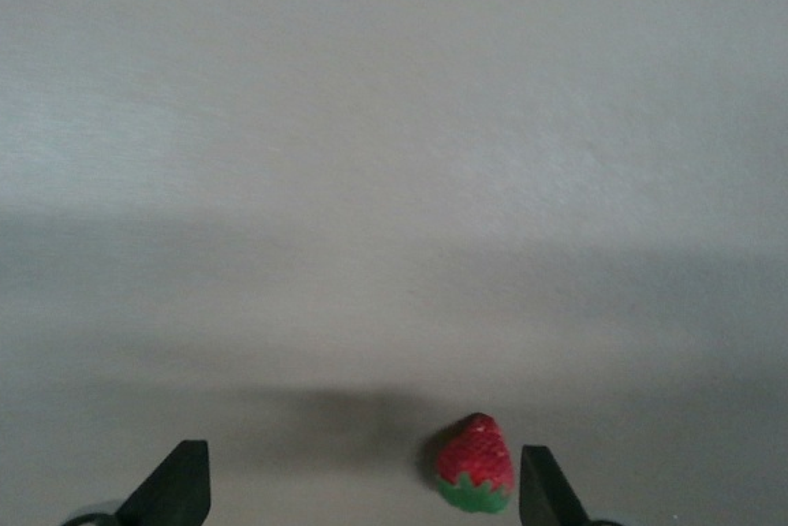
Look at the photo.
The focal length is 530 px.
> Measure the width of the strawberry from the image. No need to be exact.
0.03 m.
